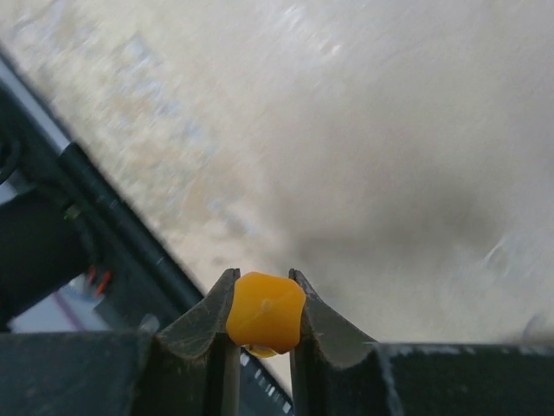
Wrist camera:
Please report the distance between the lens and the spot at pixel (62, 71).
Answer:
179 mm
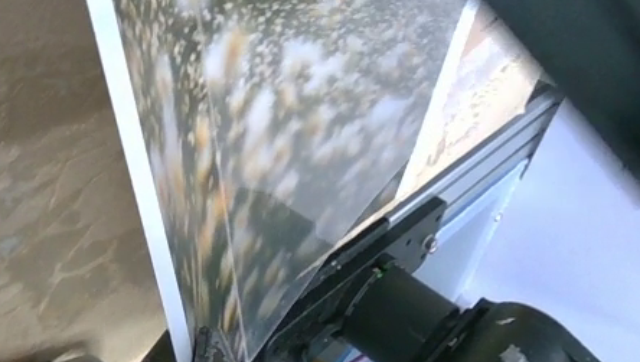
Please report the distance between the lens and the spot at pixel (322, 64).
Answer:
252 mm
